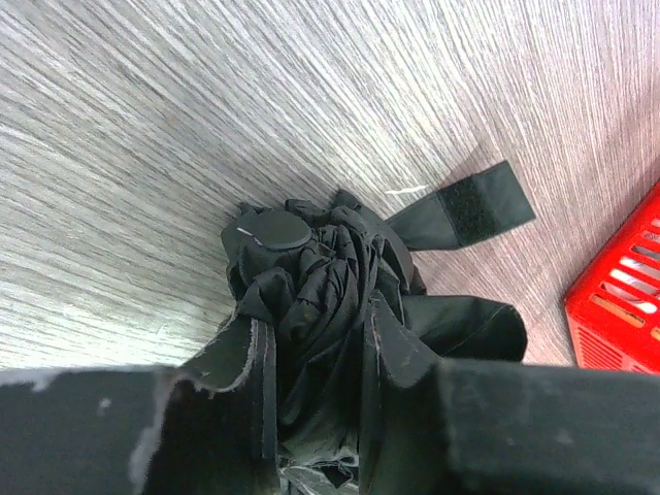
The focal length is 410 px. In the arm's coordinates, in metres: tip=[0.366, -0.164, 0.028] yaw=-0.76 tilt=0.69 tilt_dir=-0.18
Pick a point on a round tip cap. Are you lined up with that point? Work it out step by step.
Round tip cap: at (273, 229)
Spot straight below the gripper: (295, 275)
Gap right in the image ≈ -0.018 m
Gap up in the image ≈ 0.033 m
Image right, in the arm's axes = (cos(yaw), sin(yaw)) = (cos(-0.76), sin(-0.76)) = (0.725, -0.689)
Image up, in the arm's axes = (-sin(yaw), cos(yaw)) = (0.689, 0.725)
Move = gap right · image right + gap up · image up = -0.018 · (0.725, -0.689) + 0.033 · (0.689, 0.725) = (0.010, 0.036) m
New position = tip + move = (0.366, -0.164) + (0.010, 0.036) = (0.376, -0.128) m
Distance to move = √(0.010² + 0.036²) = 0.037 m
Lined up (within 0.02 m)? 0.037 ≥ 0.02, so no
